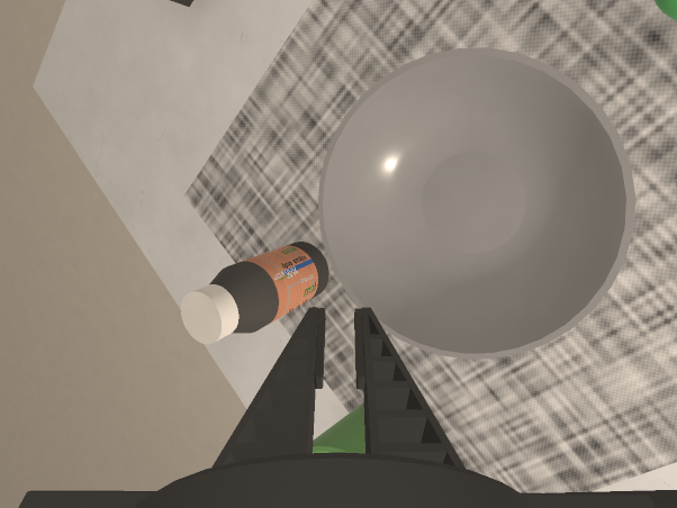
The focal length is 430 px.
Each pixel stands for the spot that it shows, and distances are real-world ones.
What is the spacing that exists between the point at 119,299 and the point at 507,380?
5.491 ft

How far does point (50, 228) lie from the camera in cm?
176.6

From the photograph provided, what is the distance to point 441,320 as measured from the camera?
23.8cm

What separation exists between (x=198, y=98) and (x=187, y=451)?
1661 millimetres

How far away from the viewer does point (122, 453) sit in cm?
189.8

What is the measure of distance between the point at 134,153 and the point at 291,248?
0.625 feet

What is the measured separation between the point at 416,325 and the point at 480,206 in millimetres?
76

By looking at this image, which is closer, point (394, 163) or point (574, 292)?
point (574, 292)

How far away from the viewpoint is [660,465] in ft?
0.754

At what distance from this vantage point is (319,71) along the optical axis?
27.4 centimetres

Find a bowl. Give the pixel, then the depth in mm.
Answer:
[477, 202], 241 mm

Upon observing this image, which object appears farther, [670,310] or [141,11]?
[141,11]

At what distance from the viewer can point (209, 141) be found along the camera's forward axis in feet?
1.088

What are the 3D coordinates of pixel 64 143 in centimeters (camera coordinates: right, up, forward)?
(-101.0, 41.0, 158.7)

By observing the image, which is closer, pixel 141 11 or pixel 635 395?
pixel 635 395

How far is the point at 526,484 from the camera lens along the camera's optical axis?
0.884ft

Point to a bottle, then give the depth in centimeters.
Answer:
(255, 292), 24.2 centimeters

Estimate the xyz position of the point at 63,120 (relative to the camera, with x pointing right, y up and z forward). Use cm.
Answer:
(-26.5, 12.9, 41.5)

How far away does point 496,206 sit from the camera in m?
0.236
